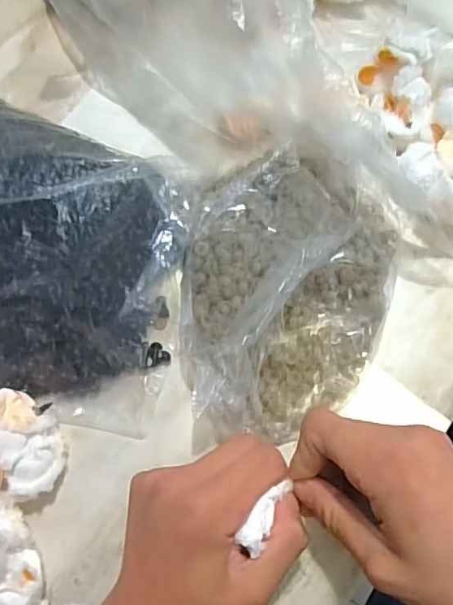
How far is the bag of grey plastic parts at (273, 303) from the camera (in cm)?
34.3
